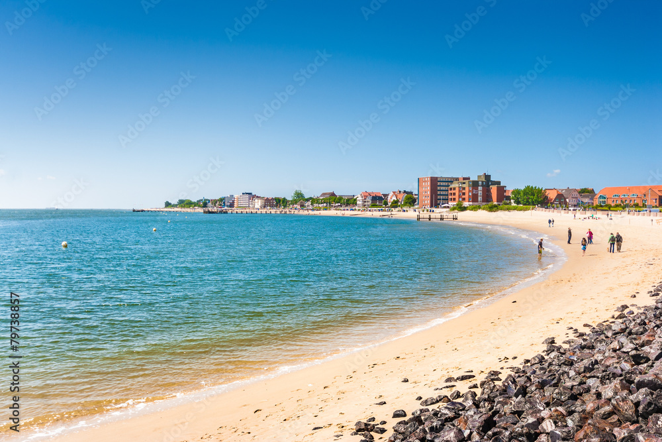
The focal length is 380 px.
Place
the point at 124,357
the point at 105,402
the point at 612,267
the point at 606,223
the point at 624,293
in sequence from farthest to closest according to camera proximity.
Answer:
the point at 606,223, the point at 612,267, the point at 624,293, the point at 124,357, the point at 105,402

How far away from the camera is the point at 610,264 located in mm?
28344

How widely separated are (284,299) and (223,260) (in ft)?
64.9

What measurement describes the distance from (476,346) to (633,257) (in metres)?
27.1

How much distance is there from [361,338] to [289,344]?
2.84 meters

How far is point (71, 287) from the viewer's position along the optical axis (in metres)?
26.5

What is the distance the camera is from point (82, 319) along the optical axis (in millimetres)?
18453

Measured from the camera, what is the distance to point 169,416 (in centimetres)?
931

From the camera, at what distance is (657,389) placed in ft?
18.4

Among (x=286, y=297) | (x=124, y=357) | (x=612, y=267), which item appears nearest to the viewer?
(x=124, y=357)

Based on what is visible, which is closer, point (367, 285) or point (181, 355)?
point (181, 355)

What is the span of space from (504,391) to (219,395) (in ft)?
24.2

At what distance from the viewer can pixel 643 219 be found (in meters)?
73.8

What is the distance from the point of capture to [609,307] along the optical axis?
14.7 metres

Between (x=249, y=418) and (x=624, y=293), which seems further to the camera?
(x=624, y=293)

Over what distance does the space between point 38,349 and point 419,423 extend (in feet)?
49.3

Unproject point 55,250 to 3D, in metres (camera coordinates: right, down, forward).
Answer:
(-37.80, 4.08, 51.47)

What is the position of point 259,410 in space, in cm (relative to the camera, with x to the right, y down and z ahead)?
(-173, 460, 912)

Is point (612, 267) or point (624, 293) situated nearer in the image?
point (624, 293)

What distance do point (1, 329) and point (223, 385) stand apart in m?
12.8

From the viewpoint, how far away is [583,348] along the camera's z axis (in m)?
9.05

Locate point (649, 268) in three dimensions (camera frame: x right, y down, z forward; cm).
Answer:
(2031, 300, 2397)

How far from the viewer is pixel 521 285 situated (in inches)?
938
